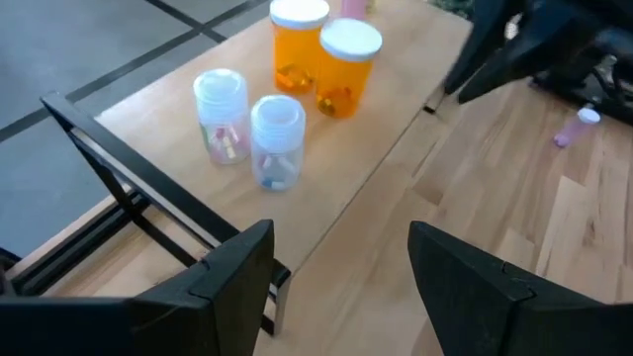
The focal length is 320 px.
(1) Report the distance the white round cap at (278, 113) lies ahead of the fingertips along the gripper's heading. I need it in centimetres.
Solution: 10.3 centimetres
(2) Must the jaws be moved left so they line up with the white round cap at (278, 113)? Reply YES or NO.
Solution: YES
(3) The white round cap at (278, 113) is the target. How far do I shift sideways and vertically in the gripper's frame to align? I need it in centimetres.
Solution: left by 3.5 centimetres / up by 2.7 centimetres
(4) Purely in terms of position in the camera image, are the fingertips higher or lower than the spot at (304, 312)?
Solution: higher
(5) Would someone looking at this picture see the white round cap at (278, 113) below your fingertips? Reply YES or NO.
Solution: NO
